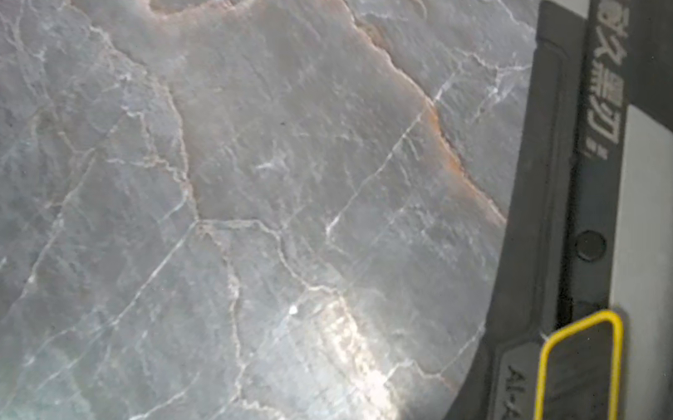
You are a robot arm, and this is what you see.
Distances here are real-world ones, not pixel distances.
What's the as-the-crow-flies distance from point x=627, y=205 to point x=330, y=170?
About 6.8 centimetres.

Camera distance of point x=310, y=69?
About 13.8 centimetres.

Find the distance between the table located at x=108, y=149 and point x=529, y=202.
About 10.8 centimetres.

